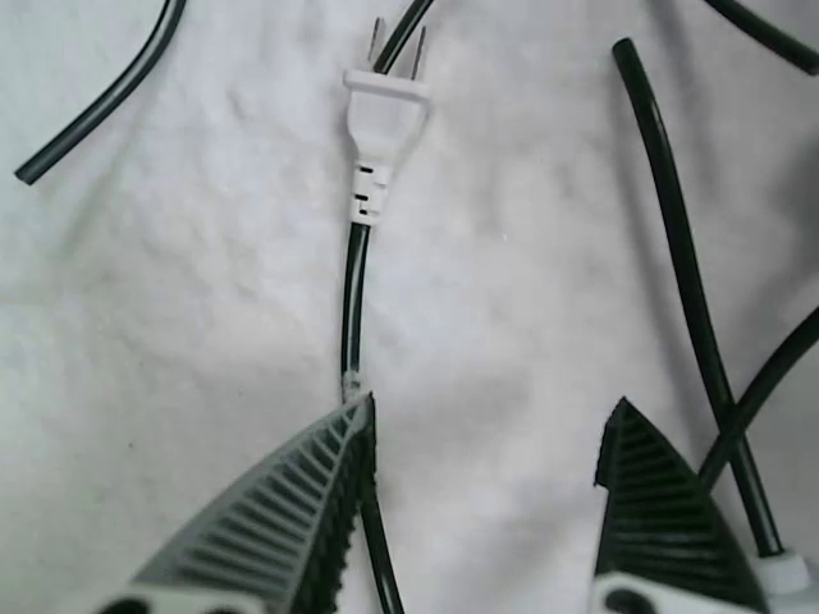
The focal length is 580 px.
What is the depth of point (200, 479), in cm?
16.5
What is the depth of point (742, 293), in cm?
14.0
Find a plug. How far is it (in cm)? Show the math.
Location: (388, 111)
Edges: (348, 130), (422, 126)
Apparent span = sqrt((422 - 348)^2 + (130 - 126)^2) = 74 px
Physical span: about 1.9 cm
Distance = focal length * physical span / apparent span = 580 * 1.9 / 74 = 14.9 cm
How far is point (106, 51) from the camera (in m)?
0.171
